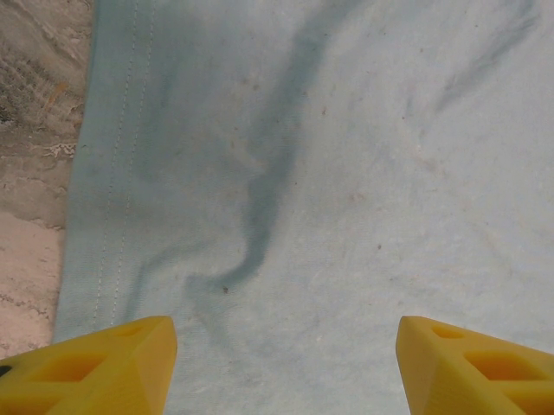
[request] Range to point (524, 48)? (in centimeters) Return JSON.
[reply] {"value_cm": 21.7}
[request] Is point (536, 131) at a shallower depth than point (190, 147)? Return JSON.
[reply] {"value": false}
[request] Can you tell how far point (202, 96) is from the camera? (in centimeters) Return JSON.
[reply] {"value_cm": 14.7}
[request] Looking at this photo, what's the depth of point (132, 54)? (in centimeters) Return JSON.
[reply] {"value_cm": 13.7}
[request] How far off is point (96, 177) from whoever took this picture? (in centimeters) Return JSON.
[reply] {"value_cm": 13.4}
[request] So how far away from us is point (202, 163) in this picture? (in centimeters) Return JSON.
[reply] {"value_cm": 14.8}
